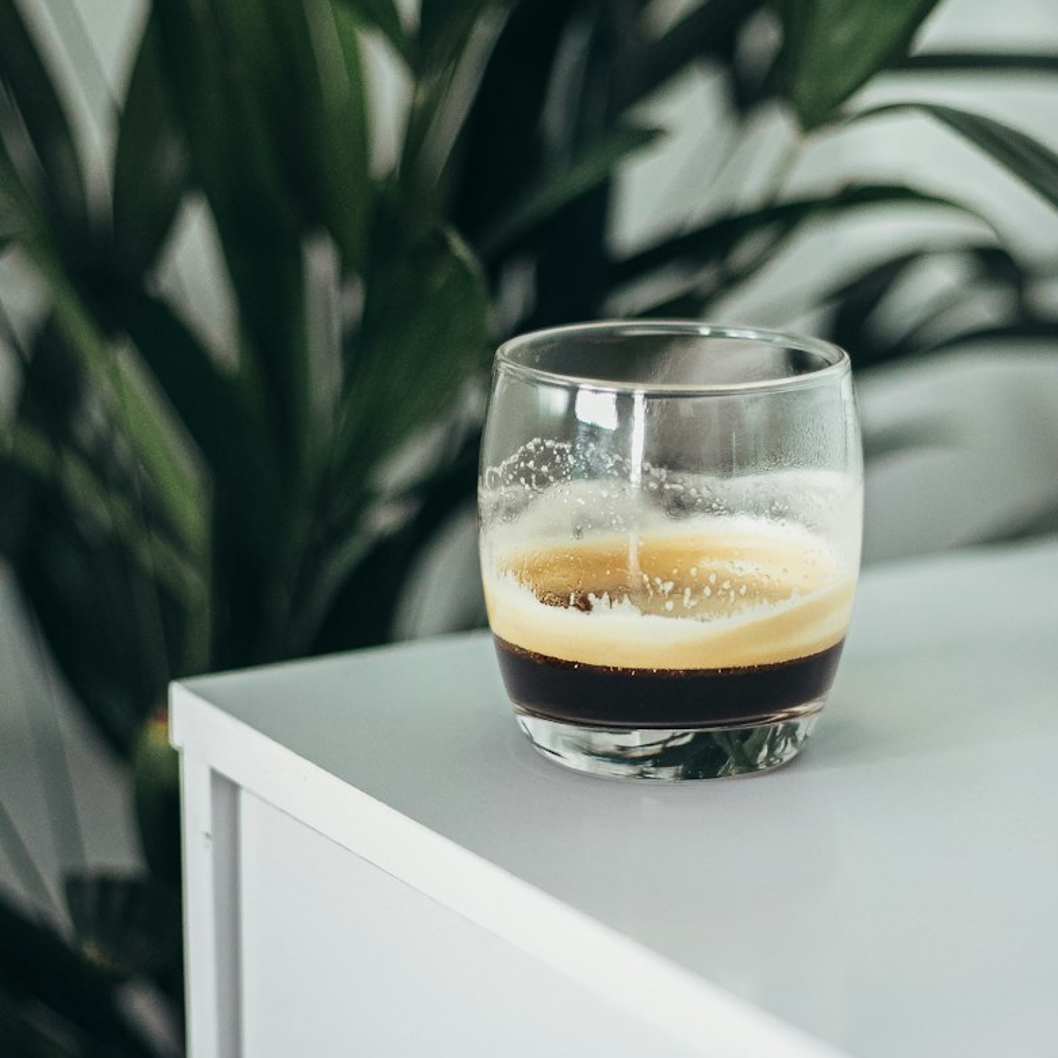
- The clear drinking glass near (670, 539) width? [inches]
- Probably around 3.0 in.
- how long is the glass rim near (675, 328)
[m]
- Probably 0.074 m.
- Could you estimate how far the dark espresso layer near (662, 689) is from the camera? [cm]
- Somewhere near 57.4 cm.
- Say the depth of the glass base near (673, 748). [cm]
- The depth is 58.5 cm.
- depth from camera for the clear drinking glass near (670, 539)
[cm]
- Depth: 58.1 cm.
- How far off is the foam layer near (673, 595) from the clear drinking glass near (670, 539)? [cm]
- It's about 1.3 cm.
